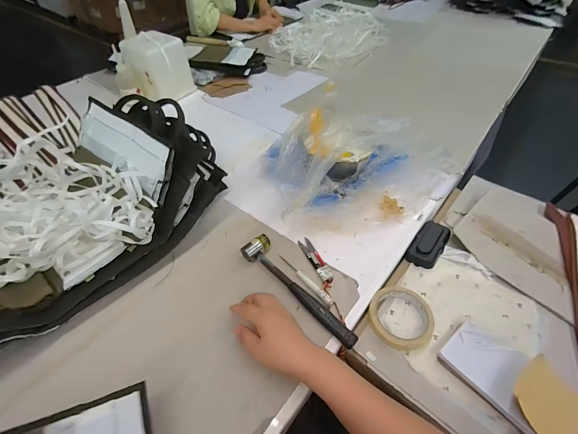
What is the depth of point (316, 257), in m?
0.518
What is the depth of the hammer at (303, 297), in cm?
48.5
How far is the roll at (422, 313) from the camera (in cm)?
46.2
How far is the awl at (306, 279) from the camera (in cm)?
49.1
